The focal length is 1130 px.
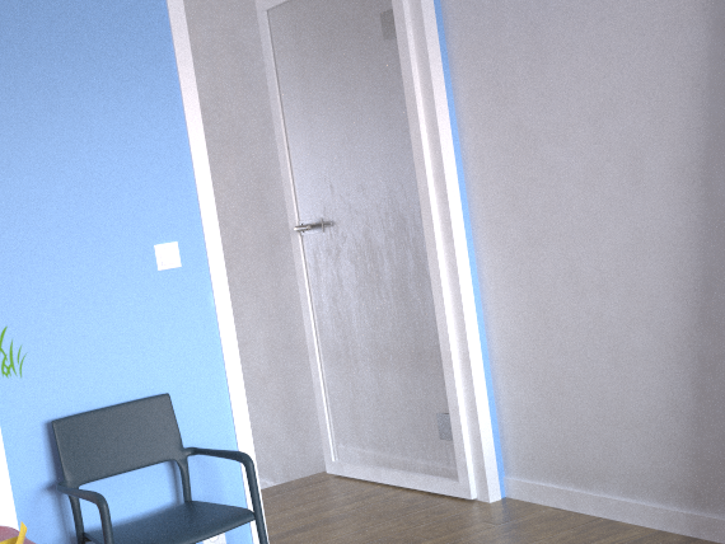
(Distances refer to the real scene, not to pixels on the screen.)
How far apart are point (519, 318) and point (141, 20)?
5.37 ft

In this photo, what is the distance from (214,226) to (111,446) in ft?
2.53

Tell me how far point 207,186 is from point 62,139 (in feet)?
1.60

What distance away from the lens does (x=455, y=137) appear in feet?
13.5

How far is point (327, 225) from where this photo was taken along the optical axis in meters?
4.67

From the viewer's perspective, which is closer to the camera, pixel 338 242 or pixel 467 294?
pixel 467 294

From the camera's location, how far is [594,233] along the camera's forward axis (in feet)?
12.0

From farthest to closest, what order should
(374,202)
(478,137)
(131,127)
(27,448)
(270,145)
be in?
(270,145) → (374,202) → (478,137) → (131,127) → (27,448)

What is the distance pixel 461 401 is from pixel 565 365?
486 millimetres

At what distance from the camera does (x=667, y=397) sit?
351 cm

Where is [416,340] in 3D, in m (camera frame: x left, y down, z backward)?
(-0.20, 0.26, -4.33)

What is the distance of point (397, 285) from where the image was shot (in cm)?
437

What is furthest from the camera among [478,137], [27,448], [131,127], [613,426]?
[478,137]

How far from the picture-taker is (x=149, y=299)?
11.3 feet

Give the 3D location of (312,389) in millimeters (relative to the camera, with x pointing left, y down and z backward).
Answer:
(237, 555, -5294)

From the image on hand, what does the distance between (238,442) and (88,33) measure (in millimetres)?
1355

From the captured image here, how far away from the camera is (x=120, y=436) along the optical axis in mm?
3310

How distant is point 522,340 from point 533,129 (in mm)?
740

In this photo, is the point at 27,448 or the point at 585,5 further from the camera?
the point at 585,5

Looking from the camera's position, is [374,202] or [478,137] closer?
[478,137]

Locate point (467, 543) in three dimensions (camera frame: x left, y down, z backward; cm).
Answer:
(-35, 90, -371)

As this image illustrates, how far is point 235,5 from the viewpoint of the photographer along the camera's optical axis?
5.32 m

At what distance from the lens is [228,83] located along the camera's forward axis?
550 cm
